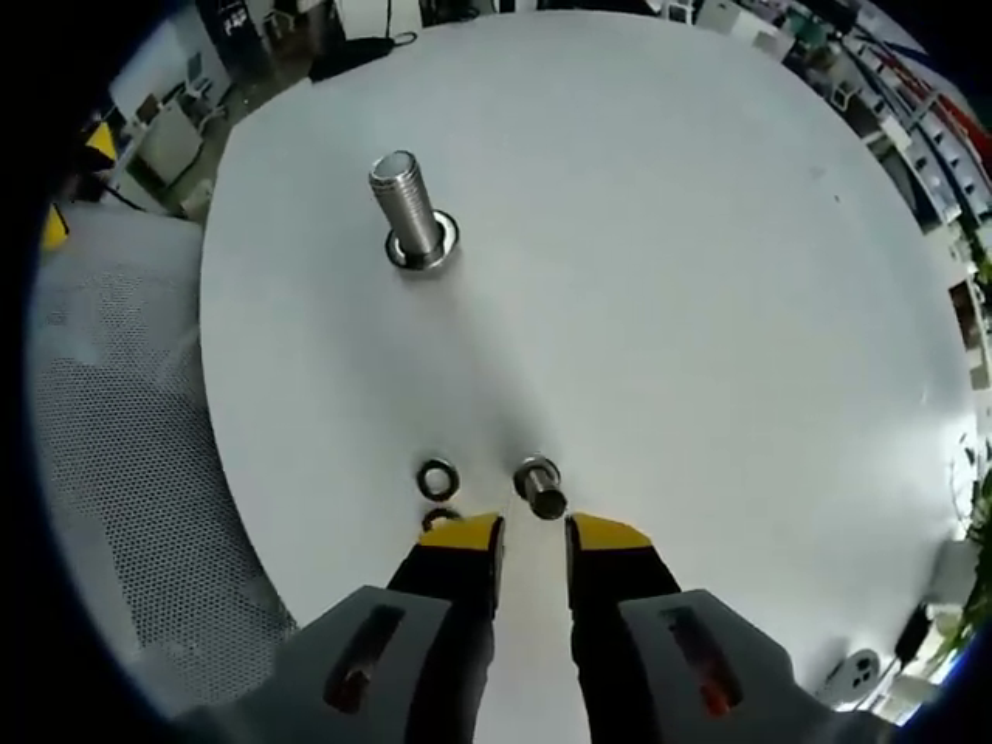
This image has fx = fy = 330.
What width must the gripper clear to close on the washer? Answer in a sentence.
From the image, the width of the washer is estimated at 2.0 cm.

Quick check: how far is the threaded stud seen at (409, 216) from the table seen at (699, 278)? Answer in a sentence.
As the crow flies, the threaded stud to the table is 15.9 cm.

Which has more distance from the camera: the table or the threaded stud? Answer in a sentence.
As for the threaded stud and the table, the farther away is the table.

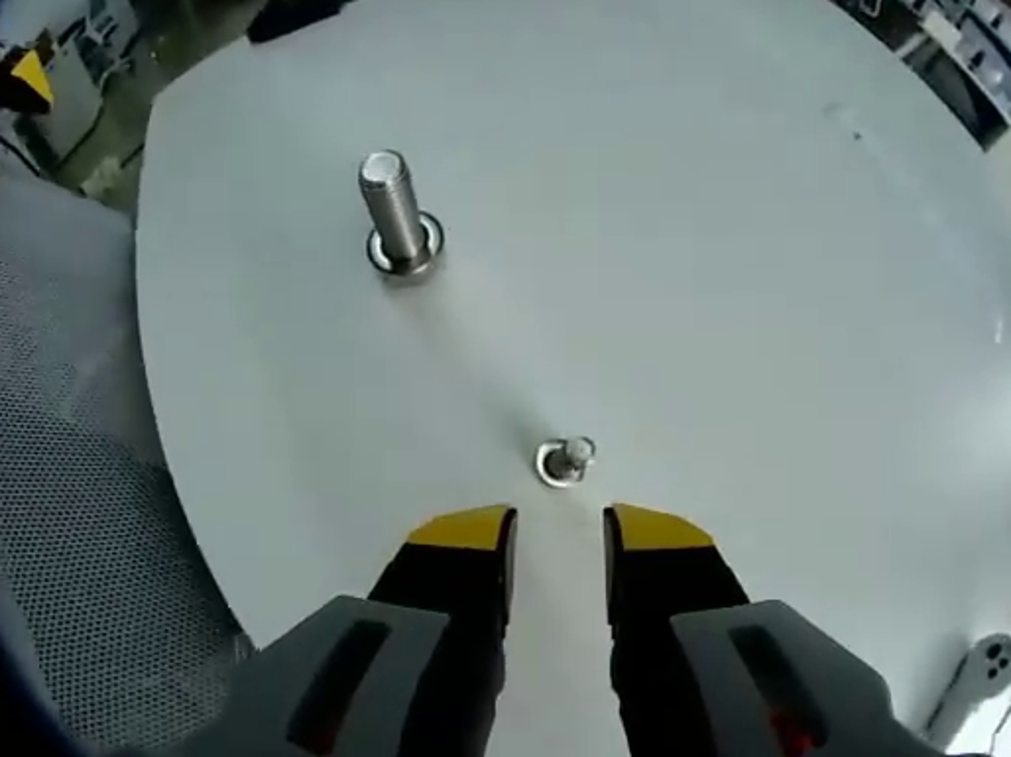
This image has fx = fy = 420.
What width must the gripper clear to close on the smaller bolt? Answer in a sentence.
From the image, the width of the smaller bolt is estimated at 2.4 cm.

